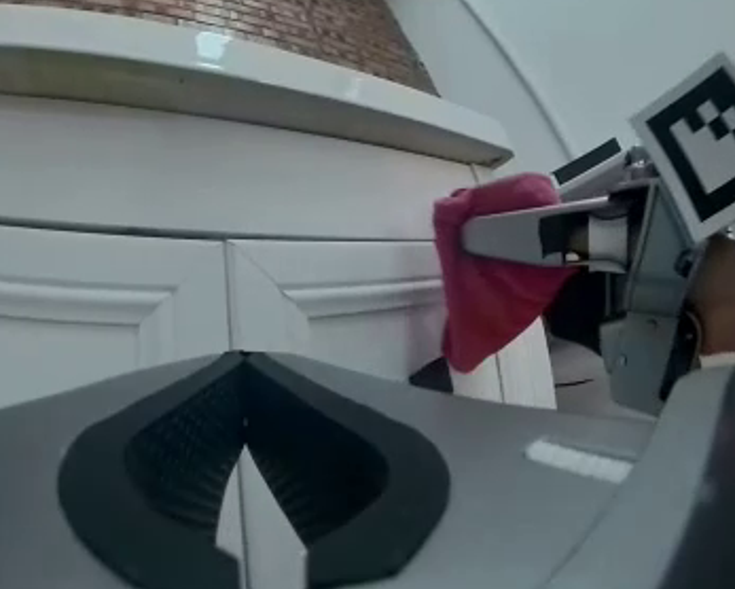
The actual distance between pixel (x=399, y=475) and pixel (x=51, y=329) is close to 0.16 metres.
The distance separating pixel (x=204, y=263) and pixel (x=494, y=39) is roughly 1.65 metres.
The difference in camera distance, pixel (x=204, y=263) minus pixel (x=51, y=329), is 0.05 metres.
